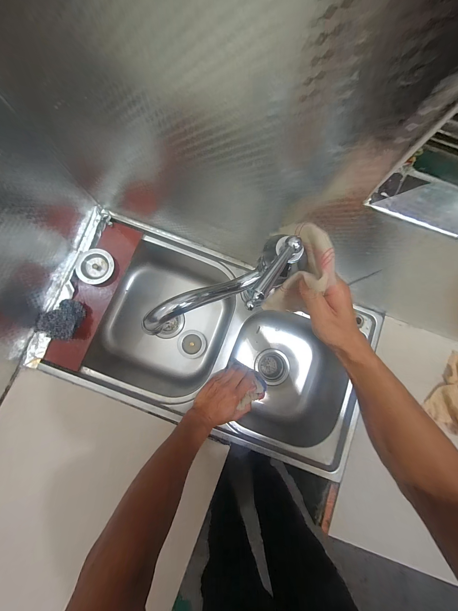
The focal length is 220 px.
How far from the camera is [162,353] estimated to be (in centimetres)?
68.4

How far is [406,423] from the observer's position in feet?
0.97

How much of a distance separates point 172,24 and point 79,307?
0.67m

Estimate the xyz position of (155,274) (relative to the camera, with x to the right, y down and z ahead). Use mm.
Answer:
(-248, -105, 732)

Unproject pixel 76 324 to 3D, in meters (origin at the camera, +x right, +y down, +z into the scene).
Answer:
(-0.345, 0.044, 0.493)

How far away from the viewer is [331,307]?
28.4 centimetres

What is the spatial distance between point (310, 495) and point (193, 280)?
69.9cm

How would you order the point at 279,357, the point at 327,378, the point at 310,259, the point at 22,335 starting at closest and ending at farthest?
1. the point at 310,259
2. the point at 22,335
3. the point at 327,378
4. the point at 279,357

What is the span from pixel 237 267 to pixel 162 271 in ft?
1.00

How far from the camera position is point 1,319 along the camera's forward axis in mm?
425

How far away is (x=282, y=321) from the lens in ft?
2.31

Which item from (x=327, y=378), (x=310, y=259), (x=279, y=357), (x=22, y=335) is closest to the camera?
(x=310, y=259)

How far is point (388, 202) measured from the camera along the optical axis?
0.26 m

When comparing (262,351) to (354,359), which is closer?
(354,359)

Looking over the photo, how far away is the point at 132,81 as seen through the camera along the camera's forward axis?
1.701 feet

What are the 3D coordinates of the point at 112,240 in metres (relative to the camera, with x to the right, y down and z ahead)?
(-0.369, -0.206, 0.688)

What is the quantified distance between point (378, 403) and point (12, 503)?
3.016 feet

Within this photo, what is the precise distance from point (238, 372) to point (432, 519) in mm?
345

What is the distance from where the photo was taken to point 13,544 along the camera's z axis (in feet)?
1.96

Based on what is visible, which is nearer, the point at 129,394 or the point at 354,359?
the point at 354,359

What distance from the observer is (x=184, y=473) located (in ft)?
1.15

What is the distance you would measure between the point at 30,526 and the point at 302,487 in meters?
0.79

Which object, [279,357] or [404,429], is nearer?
[404,429]
